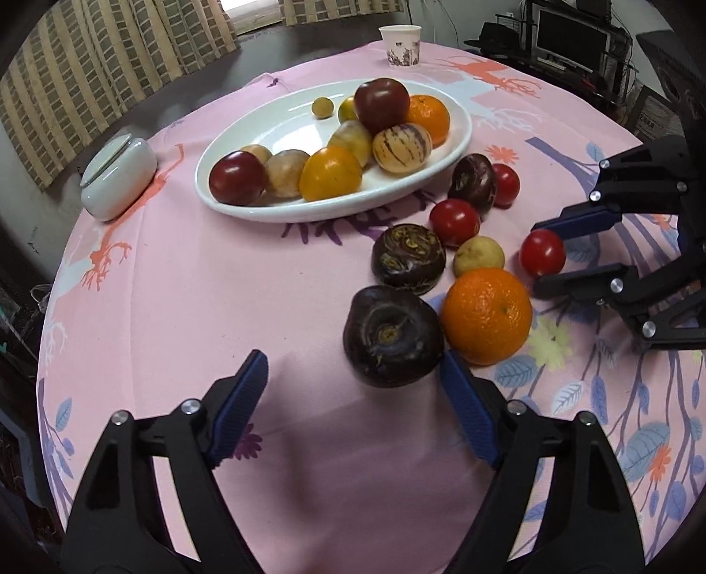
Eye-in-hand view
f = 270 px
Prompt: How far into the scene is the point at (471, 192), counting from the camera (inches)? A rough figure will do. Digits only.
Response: 6

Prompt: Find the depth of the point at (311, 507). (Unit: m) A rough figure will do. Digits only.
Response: 0.09

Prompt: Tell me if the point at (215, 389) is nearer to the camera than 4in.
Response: Yep.

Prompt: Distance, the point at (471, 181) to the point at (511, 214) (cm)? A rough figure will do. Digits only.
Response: 5

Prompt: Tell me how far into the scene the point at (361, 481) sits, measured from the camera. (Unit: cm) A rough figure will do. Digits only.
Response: 10

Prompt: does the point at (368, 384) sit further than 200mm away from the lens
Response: Nope.

